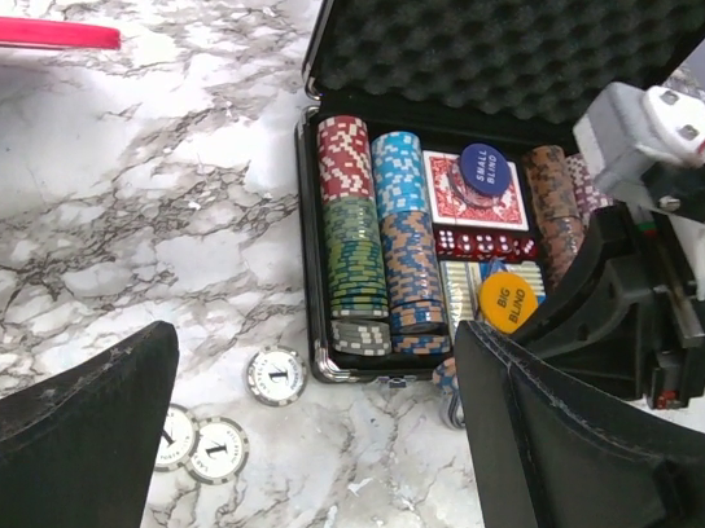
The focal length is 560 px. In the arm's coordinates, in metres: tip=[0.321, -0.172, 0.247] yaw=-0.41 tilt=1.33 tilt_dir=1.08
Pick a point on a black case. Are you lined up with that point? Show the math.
Black case: pixel (476, 36)
Spot straight below the gripper: (209, 444)
Gap right in the picture ≈ 0.152 m
Gap up in the picture ≈ 0.282 m
Picture right, in the arm's axes = (cos(yaw), sin(yaw)) = (cos(-0.41), sin(-0.41)) = (0.917, -0.399)
Picture up, in the arm's axes = (-sin(yaw), cos(yaw)) = (0.399, 0.917)
Move = gap right × picture right + gap up × picture up = 0.152 × (0.917, -0.399) + 0.282 × (0.399, 0.917) = (0.252, 0.198) m
Goal = tip + move = (0.321, -0.172) + (0.252, 0.198) = (0.573, 0.026) m
Distance to move = √(0.252² + 0.198²) = 0.320 m
Lined up (within 0.02 m)? 0.320 ≥ 0.02, so no
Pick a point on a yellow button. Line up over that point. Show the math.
Yellow button: pixel (507, 295)
Spot straight below the gripper: (209, 444)
Gap right in the picture ≈ 0.202 m
Gap up in the picture ≈ 0.111 m
Picture right, in the arm's axes = (cos(yaw), sin(yaw)) = (cos(-0.41), sin(-0.41)) = (0.917, -0.399)
Picture up, in the arm's axes = (-sin(yaw), cos(yaw)) = (0.399, 0.917)
Move = gap right × picture right + gap up × picture up = 0.202 × (0.917, -0.399) + 0.111 × (0.399, 0.917) = (0.230, 0.021) m
Goal = tip + move = (0.321, -0.172) + (0.230, 0.021) = (0.551, -0.151) m
Distance to move = √(0.230² + 0.021²) = 0.231 m
Lined up before moving (within 0.02 m)? 0.231 ≥ 0.02, so no
